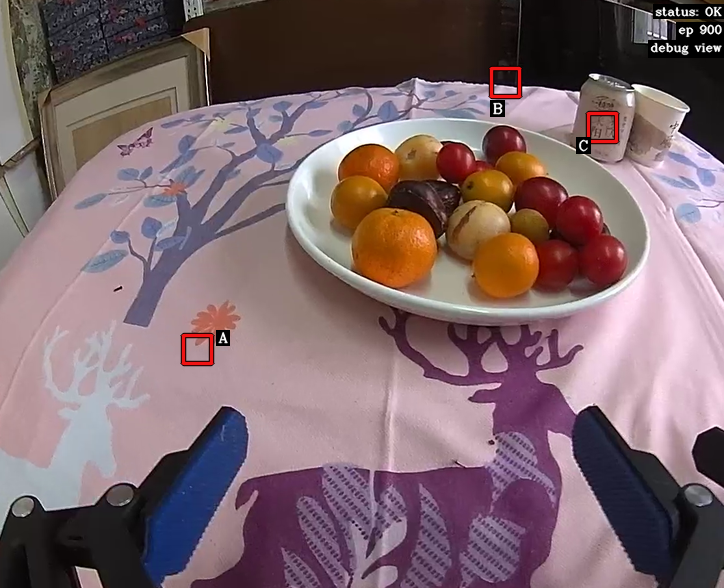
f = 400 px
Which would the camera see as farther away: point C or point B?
Point B.
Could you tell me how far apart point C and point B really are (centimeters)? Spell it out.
Eighty-one centimetres.
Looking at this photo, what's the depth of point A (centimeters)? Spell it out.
Twenty-one centimetres.
